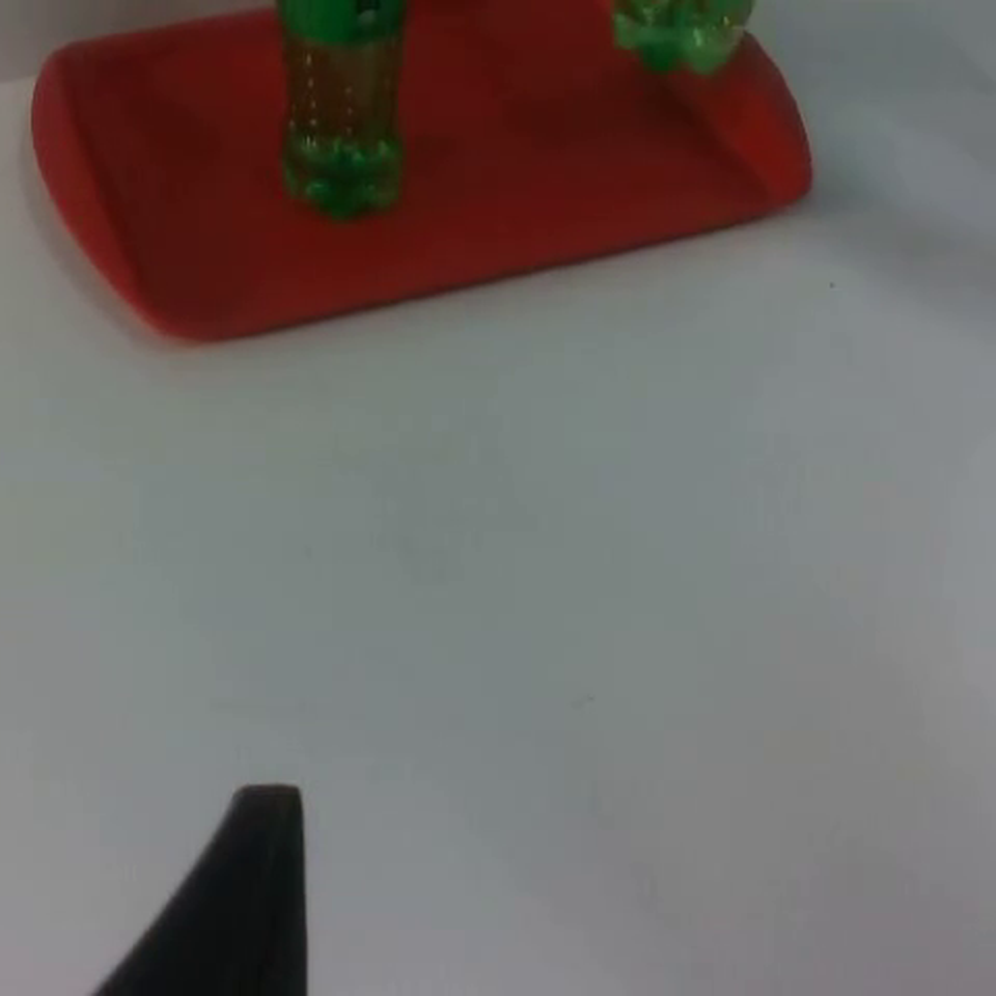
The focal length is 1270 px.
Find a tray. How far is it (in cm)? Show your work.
Location: (499, 229)
Opposite edges: (57, 207), (783, 79)
Apparent size = √((783 - 57)² + (207 - 79)²) = 737 px
True size ≈ 38.5 cm
Distance from the camera = focal length · true size / apparent size = 1270 · 38.5 / 737 = 66.3 cm
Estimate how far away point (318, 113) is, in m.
0.601
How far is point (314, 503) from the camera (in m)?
0.522
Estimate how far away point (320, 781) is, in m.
0.441
